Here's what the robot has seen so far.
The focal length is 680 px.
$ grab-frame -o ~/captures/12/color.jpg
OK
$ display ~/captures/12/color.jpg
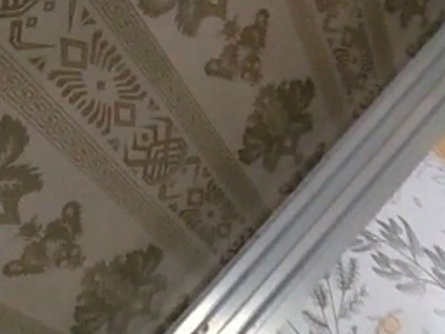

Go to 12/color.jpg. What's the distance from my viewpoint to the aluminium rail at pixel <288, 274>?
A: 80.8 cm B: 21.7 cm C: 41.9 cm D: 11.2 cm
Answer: C
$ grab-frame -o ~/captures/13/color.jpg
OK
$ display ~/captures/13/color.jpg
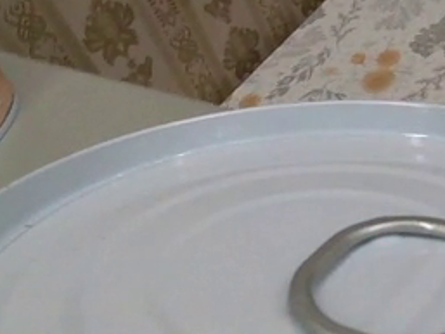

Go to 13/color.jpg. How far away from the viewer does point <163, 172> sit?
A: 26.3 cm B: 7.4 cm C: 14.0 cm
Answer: C
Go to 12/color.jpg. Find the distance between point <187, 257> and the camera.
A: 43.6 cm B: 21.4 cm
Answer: A
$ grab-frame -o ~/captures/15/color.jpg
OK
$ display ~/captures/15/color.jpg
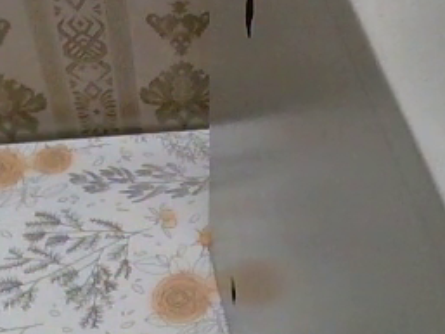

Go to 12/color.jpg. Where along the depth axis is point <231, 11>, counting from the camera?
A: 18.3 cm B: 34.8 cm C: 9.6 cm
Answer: B
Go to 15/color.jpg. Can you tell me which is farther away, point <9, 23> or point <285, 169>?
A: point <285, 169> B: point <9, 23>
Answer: B
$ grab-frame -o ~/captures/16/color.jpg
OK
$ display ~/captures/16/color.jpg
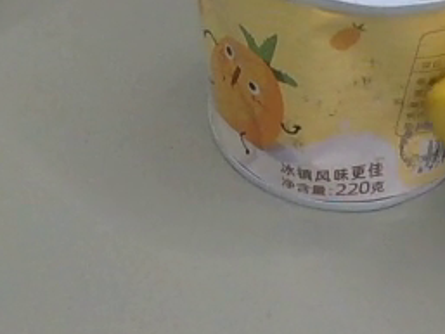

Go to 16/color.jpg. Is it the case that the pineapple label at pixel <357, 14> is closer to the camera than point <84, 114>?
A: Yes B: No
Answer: A
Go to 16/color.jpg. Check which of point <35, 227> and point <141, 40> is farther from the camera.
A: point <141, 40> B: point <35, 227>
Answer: A
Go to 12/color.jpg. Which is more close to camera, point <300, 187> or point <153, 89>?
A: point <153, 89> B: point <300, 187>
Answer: A
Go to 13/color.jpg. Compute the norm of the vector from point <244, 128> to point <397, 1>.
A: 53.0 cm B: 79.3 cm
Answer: B
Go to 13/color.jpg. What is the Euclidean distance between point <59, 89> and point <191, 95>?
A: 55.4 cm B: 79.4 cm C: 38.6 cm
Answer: A
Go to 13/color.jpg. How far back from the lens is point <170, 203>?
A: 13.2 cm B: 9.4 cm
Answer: A
